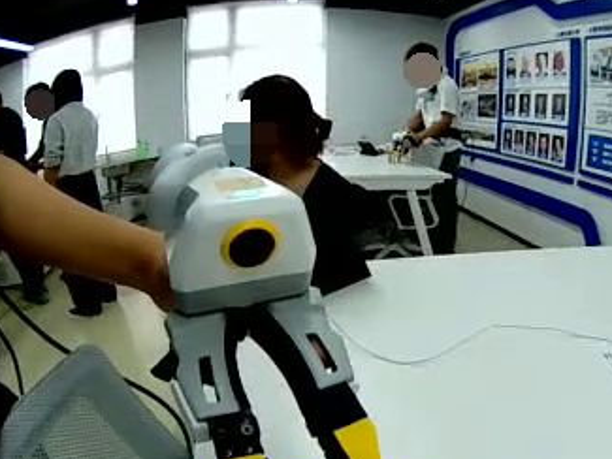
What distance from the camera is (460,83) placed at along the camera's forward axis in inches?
164.98

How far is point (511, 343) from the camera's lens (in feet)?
1.723

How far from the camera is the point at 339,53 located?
4.428m

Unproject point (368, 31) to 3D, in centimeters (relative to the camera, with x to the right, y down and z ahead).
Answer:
(67.1, -244.3, 438.1)

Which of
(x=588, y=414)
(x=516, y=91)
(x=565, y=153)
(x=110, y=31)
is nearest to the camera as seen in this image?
(x=588, y=414)

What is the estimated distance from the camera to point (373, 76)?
4.504 metres

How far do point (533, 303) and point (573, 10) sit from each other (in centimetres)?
286.2

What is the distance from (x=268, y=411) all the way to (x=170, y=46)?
189.70 inches

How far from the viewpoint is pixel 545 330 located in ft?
1.809

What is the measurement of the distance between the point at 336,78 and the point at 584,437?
4.643 metres

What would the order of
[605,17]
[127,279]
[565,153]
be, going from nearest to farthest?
[127,279] → [605,17] → [565,153]

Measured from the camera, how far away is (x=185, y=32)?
166.67 inches

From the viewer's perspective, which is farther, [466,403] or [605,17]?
[605,17]

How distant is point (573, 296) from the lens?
657 millimetres

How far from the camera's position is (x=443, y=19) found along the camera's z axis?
14.418 ft

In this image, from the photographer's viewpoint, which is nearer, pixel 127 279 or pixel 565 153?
pixel 127 279

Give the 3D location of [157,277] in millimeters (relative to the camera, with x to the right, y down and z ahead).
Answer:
(-102, 30, 256)

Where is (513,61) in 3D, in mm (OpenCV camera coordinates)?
(1835, -1647, 3107)

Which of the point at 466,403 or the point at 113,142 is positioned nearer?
the point at 466,403

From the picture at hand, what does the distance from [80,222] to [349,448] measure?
0.255 meters

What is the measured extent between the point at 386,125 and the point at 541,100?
6.859 ft

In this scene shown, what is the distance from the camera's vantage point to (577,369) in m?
0.440

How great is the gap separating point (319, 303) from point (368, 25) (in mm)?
4920
